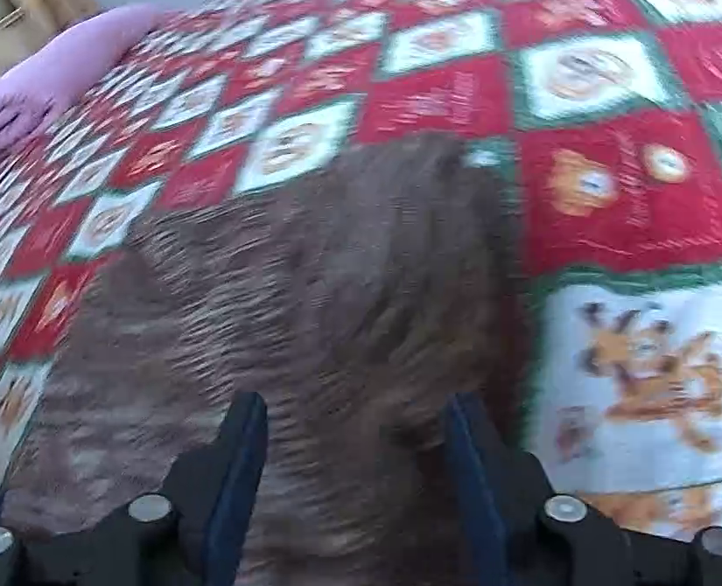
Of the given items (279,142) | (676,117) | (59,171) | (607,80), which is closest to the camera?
(676,117)

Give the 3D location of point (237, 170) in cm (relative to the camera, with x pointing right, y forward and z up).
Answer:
(-8.7, 36.3, 8.6)

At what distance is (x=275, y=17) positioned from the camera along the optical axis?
645 millimetres

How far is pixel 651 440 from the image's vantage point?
133 millimetres

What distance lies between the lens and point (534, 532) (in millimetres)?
71

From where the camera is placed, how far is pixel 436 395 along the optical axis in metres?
0.174

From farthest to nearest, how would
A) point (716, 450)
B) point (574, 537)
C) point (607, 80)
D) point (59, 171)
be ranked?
point (59, 171)
point (607, 80)
point (716, 450)
point (574, 537)

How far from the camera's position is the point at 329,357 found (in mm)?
193

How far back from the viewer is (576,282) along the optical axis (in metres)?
0.180

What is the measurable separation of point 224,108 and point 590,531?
487mm

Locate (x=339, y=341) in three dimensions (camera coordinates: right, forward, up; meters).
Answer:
(-0.008, 0.195, -0.018)

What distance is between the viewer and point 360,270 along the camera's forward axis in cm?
21.3

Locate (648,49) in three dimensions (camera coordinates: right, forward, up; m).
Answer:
(0.166, 0.253, 0.137)

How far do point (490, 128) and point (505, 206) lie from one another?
2.53 inches

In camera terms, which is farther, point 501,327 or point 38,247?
point 38,247

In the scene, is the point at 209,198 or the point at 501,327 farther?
the point at 209,198

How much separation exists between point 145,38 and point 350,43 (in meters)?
0.961

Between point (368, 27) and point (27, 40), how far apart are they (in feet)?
4.833

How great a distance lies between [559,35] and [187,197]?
28.4cm

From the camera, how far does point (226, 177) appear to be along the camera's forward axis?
36.6 centimetres

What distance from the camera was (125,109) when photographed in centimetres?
67.0

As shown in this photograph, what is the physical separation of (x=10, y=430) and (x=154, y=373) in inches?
6.05

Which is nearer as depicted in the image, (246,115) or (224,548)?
(224,548)
